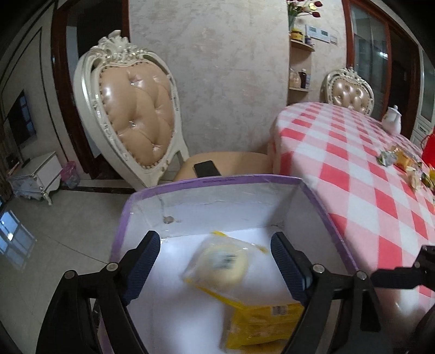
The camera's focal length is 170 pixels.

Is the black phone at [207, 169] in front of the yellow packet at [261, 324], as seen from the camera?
No.
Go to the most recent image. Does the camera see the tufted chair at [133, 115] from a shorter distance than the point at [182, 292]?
No.
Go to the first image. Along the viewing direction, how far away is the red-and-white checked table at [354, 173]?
Depth: 0.22 m.
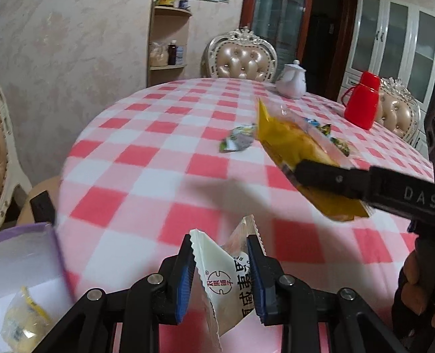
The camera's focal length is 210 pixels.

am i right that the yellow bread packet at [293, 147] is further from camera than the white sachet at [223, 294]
Yes.
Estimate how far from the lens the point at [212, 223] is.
0.21 m from the camera.
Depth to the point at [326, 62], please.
Close to 2.07 m.
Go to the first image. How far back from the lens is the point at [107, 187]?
1.44 m, roughly.
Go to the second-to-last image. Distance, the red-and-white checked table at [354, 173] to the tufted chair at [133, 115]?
roughly 0.54 m
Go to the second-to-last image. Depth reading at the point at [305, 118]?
That's 0.43 m.
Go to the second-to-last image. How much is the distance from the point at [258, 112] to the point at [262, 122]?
Close to 0.07 m.
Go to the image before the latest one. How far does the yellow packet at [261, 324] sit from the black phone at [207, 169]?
0.55 m
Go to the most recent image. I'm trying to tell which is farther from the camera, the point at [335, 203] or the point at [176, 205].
Probably the point at [176, 205].
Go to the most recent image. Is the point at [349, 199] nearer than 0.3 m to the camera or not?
Yes.
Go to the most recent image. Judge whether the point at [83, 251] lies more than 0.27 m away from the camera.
No.
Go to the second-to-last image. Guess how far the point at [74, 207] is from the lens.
Depth: 1.23 m.
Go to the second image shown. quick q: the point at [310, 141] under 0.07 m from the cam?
No.
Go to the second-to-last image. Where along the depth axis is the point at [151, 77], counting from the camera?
The depth is 0.47 m.
